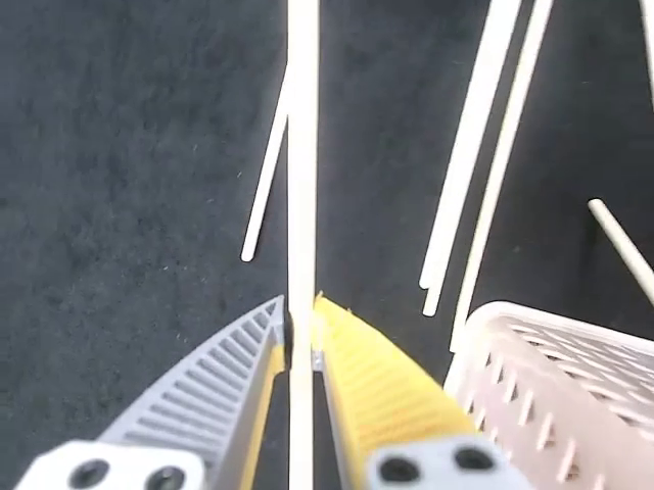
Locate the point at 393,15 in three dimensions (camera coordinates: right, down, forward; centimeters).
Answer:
(3.9, -12.9, 26.3)

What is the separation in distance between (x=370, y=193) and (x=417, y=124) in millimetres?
49

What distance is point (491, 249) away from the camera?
0.272 metres

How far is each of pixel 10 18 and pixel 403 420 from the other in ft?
0.970

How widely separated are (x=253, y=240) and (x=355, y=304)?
72mm

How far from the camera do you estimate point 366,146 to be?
0.274m

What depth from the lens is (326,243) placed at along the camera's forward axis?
0.909ft

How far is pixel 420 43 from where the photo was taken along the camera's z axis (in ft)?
0.871

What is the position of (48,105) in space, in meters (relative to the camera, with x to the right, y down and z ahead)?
(-0.158, -0.078, 0.264)

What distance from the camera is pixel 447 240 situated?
27.2cm

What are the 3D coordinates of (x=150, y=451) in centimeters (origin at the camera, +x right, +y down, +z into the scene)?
(-2.9, 3.4, 7.5)

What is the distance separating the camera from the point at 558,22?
256 mm

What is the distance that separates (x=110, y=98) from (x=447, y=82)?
7.59 inches

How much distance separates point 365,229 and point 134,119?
14.8cm

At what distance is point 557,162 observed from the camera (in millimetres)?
267

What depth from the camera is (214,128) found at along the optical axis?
0.881 ft

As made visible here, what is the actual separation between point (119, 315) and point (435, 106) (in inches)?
8.85

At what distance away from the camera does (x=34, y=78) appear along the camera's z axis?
0.260 m
